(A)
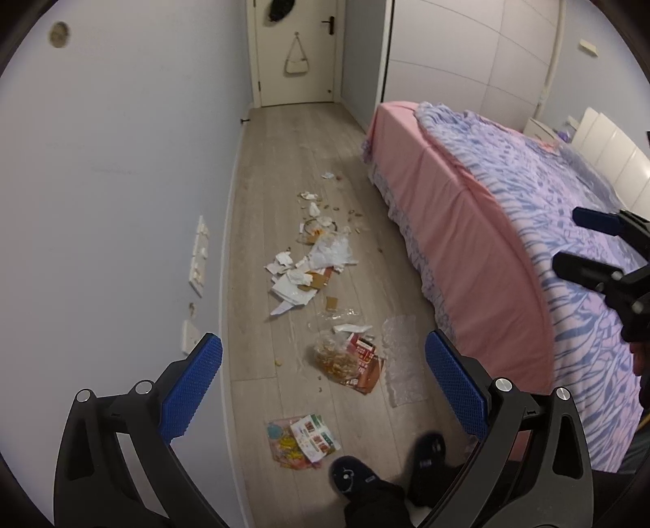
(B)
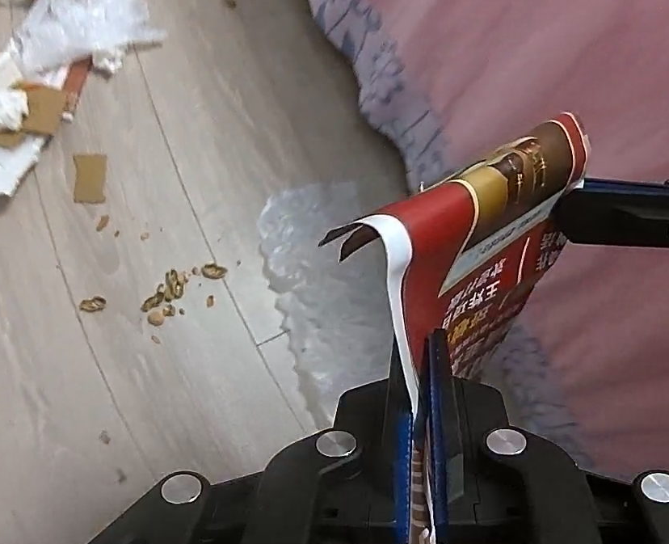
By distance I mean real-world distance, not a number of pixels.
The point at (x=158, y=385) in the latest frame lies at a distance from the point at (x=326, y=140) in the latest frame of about 373 mm.
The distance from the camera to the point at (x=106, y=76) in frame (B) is 555 mm.
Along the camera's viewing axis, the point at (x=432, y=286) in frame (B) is 112 mm out.
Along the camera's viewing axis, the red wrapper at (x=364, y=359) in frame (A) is 787 mm out.
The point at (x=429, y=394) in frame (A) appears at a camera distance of 720 mm.
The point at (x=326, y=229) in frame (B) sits 601 mm from the camera.
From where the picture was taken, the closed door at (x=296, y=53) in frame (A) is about 1791 mm away.
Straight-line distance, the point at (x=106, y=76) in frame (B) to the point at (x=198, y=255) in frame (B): 267 mm.
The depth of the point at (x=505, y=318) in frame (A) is 504 mm.
